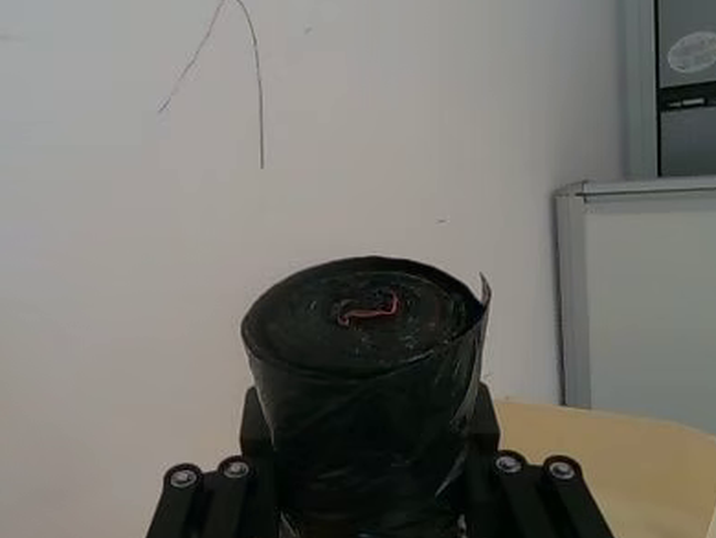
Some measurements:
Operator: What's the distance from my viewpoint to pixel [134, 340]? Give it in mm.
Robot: 384 mm, roughly.
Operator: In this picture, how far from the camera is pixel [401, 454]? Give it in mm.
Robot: Pixel [401, 454] sits about 149 mm away.
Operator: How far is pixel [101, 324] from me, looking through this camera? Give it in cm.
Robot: Looks like 36.5 cm.
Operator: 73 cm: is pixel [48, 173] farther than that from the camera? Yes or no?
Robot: No
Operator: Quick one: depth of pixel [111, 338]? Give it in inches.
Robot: Looks like 14.6 in.
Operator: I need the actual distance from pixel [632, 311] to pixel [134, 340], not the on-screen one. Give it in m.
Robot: Around 0.622 m, point to point.
